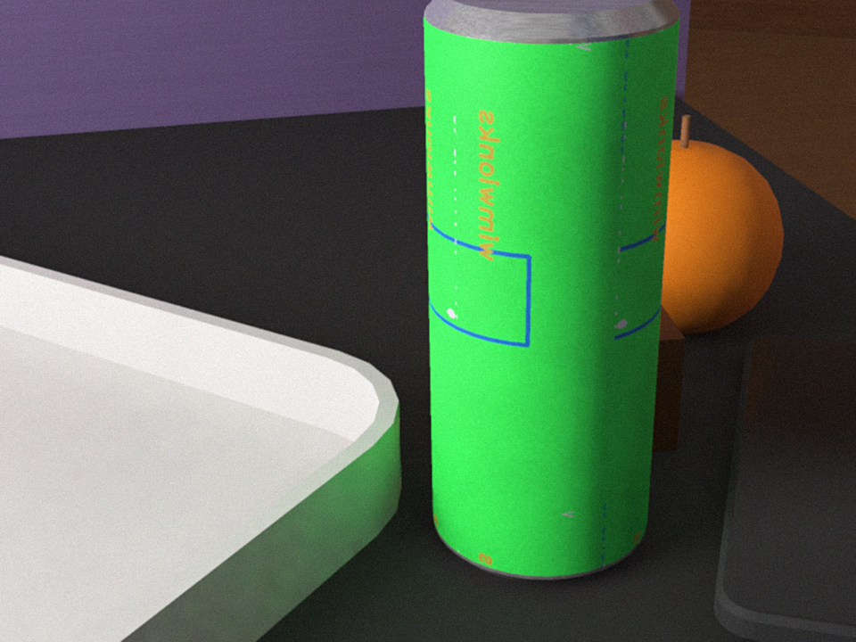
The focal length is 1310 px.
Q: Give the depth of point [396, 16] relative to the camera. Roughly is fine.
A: 65 centimeters
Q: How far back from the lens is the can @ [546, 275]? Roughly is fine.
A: 27 centimeters
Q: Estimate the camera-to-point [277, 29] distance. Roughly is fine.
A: 64 centimeters
